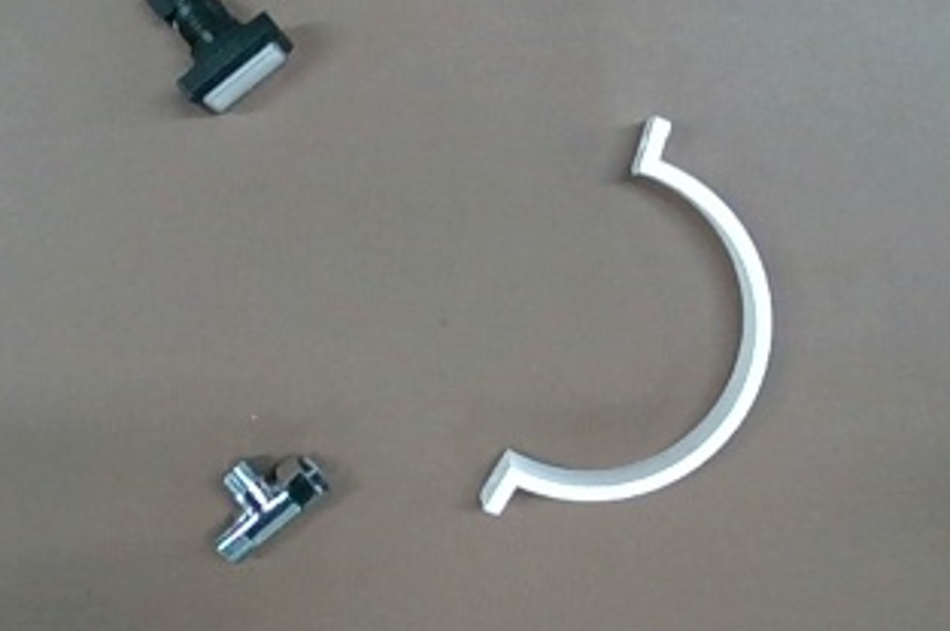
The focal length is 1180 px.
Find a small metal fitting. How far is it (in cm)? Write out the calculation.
Pixel: (274, 499)
Edge pixels: (234, 465), (280, 525)
Size in pixels = √((280 - 234)² + (525 - 465)²) = 76 px
True size ≈ 3.5 cm
Distance from the camera = focal length × true size / size in pixels = 1180 × 3.5 / 76 = 54.3 cm
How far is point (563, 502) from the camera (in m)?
0.556
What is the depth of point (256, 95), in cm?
53.9
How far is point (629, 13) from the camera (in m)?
0.533
